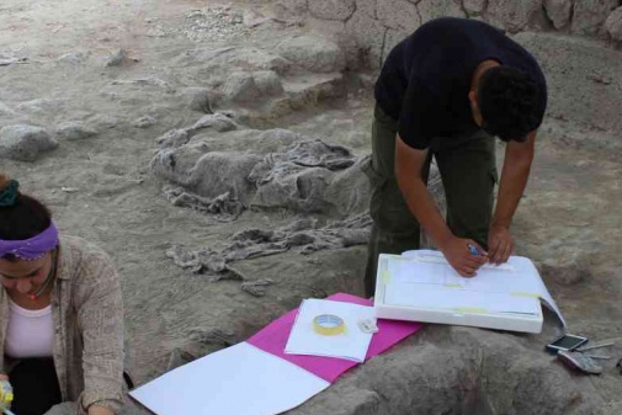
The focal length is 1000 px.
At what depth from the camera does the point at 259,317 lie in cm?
415

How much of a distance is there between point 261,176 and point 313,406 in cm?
258

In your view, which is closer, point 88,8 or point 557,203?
point 557,203

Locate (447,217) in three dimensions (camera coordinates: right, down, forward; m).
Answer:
(0.53, 0.04, 3.92)

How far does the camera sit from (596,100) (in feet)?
20.1

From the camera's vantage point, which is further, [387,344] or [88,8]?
[88,8]

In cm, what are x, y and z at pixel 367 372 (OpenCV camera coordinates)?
(17, 50, 303)

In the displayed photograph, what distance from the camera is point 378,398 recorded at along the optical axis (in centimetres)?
293

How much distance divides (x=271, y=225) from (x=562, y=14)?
2.43 metres

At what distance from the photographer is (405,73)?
11.4 feet

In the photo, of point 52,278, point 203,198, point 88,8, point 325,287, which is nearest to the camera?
point 52,278

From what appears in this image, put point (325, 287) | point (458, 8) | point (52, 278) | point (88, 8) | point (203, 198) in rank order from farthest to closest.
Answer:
point (88, 8)
point (458, 8)
point (203, 198)
point (325, 287)
point (52, 278)

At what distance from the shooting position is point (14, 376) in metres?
2.91

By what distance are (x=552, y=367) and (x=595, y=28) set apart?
11.9ft

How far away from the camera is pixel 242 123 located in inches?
257

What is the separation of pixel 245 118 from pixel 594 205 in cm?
235

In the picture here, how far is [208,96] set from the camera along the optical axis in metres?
6.70

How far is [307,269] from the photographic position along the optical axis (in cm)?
449

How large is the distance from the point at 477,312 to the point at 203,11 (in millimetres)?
5754

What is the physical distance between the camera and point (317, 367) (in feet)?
10.0

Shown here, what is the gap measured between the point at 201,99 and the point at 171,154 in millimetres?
1066

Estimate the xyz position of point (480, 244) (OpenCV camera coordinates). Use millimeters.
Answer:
(658, 143, 3884)

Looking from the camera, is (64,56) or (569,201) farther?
(64,56)
